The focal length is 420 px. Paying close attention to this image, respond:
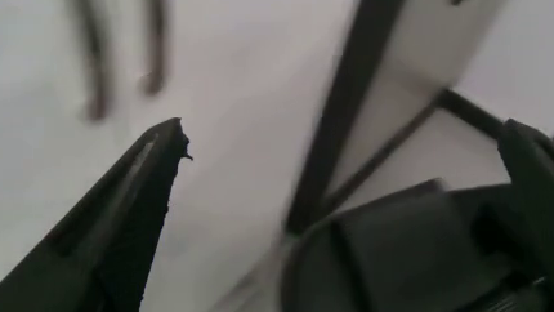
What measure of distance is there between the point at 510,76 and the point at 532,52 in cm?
7.6

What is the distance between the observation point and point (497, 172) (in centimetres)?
101.7

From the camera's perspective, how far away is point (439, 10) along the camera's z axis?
610 millimetres

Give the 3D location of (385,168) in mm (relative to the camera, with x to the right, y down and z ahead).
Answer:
(249, 28, 943)

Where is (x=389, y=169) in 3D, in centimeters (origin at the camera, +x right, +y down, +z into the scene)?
(25.8, 3.1, 94.4)

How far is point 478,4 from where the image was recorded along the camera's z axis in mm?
742

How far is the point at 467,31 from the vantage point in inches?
31.54

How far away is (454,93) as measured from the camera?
106.3cm

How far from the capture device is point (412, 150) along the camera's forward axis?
993mm

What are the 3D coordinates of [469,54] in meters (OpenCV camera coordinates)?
(0.460, -0.242, 0.960)

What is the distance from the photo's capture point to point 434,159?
99.2cm

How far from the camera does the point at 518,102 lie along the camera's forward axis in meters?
0.970

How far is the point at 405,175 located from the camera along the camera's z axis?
94.6cm
